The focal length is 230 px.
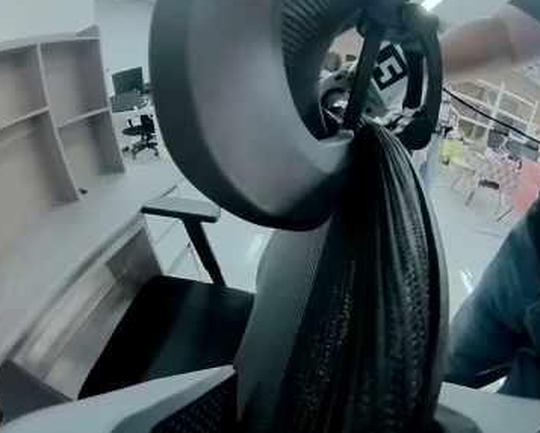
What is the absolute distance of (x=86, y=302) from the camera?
0.798 meters

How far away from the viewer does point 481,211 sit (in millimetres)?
2312

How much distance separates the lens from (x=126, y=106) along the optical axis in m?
2.983

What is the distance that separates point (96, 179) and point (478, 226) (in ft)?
10.883

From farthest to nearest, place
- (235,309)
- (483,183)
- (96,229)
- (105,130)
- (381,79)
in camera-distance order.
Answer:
1. (483,183)
2. (105,130)
3. (235,309)
4. (96,229)
5. (381,79)

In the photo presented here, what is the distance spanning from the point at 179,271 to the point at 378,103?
0.971 metres

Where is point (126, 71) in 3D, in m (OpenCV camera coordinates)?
(-2.051, -2.112, 2.828)

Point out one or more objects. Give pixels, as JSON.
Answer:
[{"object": "mesh backrest", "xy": [339, 342]}, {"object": "headrest", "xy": [262, 55]}]

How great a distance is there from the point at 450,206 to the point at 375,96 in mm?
2840

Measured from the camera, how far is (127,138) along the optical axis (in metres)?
3.748

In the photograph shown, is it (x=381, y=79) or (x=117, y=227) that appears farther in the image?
(x=117, y=227)

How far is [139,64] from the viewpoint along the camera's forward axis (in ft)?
12.163

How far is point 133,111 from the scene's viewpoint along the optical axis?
2991 millimetres

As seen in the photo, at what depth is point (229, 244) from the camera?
5.595ft

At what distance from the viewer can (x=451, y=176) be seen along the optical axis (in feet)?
10.379

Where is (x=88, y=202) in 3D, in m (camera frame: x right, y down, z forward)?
(-0.654, -0.072, 0.728)

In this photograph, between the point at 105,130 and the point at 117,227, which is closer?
the point at 117,227

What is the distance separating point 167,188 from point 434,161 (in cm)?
207.1
